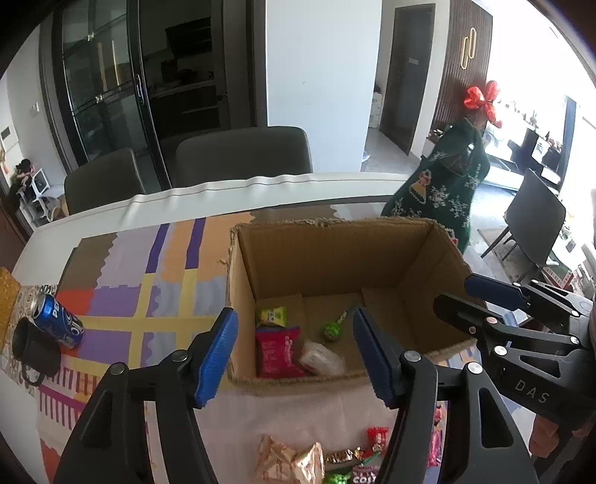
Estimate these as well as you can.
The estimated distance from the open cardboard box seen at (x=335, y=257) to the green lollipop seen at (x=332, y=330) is 9.4 cm.
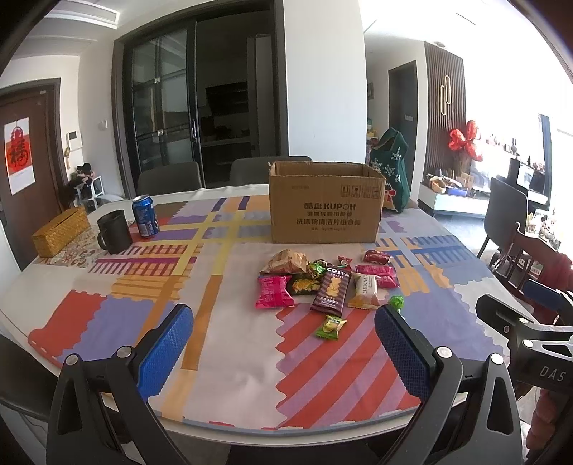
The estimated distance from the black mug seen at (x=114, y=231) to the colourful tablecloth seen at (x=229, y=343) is 43.6 cm.
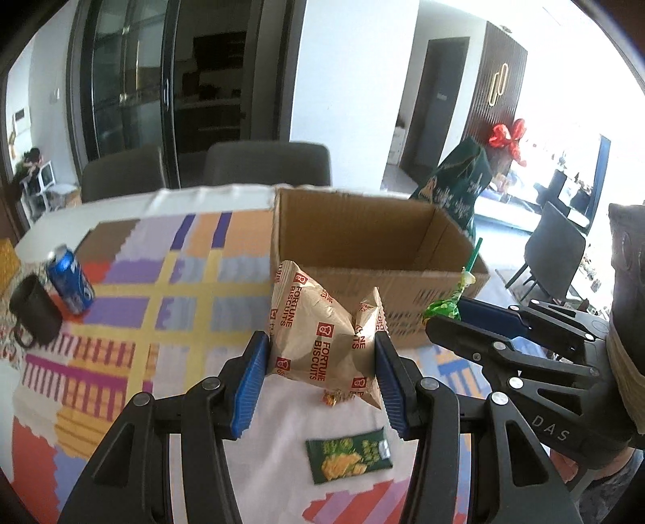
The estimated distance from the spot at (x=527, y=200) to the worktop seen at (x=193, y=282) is 377.8 cm.
